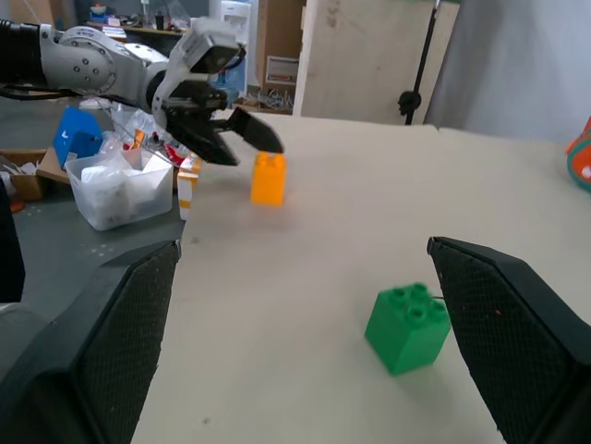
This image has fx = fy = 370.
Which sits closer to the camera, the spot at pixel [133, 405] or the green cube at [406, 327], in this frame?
The spot at pixel [133, 405].
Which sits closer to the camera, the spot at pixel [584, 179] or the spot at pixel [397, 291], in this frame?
The spot at pixel [397, 291].
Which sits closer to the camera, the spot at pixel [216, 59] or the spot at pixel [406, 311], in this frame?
The spot at pixel [406, 311].
